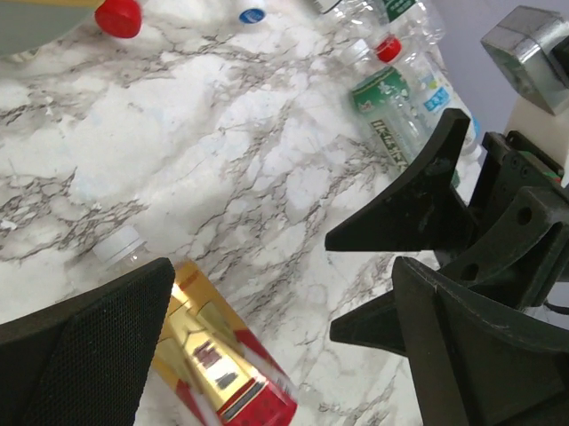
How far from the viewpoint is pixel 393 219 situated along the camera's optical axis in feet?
0.842

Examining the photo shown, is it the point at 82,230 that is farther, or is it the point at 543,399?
the point at 82,230

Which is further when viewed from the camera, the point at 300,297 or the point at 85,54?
the point at 300,297

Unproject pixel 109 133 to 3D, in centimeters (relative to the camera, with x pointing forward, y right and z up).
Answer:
(30.9, -13.7, 6.3)

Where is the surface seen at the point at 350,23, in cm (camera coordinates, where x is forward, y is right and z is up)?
(50.7, 8.8, 25.1)

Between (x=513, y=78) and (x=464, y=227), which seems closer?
(x=513, y=78)

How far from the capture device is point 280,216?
1.288ft

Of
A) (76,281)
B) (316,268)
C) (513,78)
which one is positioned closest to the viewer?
(513,78)

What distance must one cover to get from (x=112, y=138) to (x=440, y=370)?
0.292 m

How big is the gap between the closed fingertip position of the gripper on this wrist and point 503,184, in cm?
12.5

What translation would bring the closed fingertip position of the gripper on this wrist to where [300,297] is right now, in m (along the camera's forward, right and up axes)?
(0.242, 0.018, -0.066)

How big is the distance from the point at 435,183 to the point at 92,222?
246 mm

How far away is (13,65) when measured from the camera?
279 mm

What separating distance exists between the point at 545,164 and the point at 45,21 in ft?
0.912

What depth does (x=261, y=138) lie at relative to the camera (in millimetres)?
395

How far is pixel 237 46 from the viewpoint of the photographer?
0.395m

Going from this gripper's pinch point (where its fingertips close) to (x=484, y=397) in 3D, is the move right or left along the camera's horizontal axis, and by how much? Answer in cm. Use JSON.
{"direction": "right", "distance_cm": 4.3}

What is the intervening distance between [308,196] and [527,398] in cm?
36.0

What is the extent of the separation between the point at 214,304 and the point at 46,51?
0.741 ft

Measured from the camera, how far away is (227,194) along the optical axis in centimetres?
36.1

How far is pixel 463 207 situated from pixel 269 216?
0.197 metres

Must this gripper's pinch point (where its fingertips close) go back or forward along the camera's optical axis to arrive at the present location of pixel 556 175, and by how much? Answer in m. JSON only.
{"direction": "forward", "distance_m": 0.021}

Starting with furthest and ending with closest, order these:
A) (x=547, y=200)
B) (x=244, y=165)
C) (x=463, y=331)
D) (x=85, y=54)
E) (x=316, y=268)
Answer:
(x=316, y=268) > (x=244, y=165) > (x=85, y=54) > (x=547, y=200) > (x=463, y=331)

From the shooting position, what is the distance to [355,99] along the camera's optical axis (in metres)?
0.467

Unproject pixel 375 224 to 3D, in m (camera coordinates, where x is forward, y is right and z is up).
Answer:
(0.259, 0.062, -0.008)

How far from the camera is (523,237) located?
0.151 m

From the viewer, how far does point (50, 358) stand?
0.255 ft
